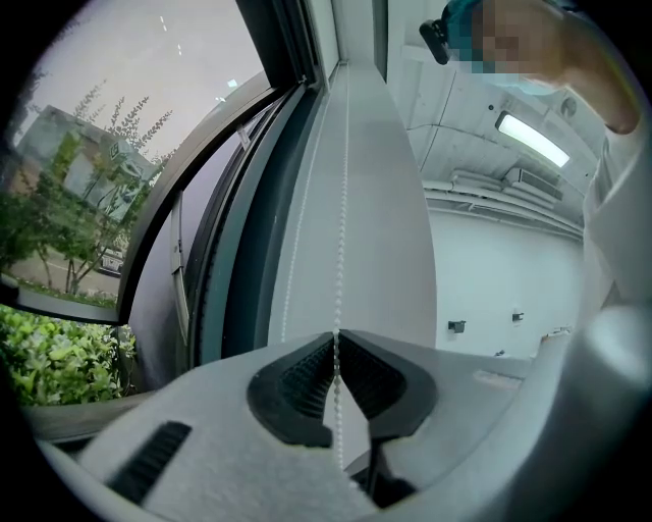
Prompt: Say how much deeper the spot at pixel x=456, y=324 sits than the blind at x=341, y=225. A rough figure will do.
Response: 1.08 m more distance.

Prompt: Say how much deeper the spot at pixel x=286, y=142 sits than the spot at pixel x=212, y=359. A rough figure will do.
Response: 0.12 m more distance.

Prompt: How far is the spot at pixel x=341, y=220 from me, looking through this camera? A rough figure will do.
Response: 0.23 m.

Prompt: Is the spot at pixel x=396, y=200 at less than 0.13 m from the camera? (Y/N)
Response: N

Prompt: the camera and the spot at pixel x=382, y=150 less than 0.2 m apart? (Y/N)
Response: N

Prompt: Please determine how far apart the spot at pixel x=396, y=200 and the blind at x=341, y=225 are. A rough figure will do.
Response: I get 0.10 m.

Prompt: How far into the scene is the spot at pixel x=283, y=144, counting from the camera? A rough figure will do.
Response: Around 0.26 m.

Prompt: If you stretched a string from the spot at pixel x=283, y=144 straight to the spot at pixel x=382, y=150, how long would it be? A rough figure will do.
Response: Roughly 0.20 m in a straight line.

